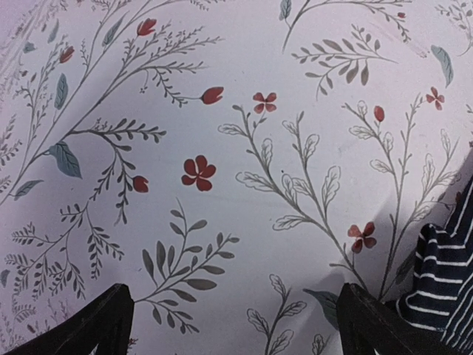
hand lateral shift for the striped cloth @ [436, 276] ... 0.085m right.
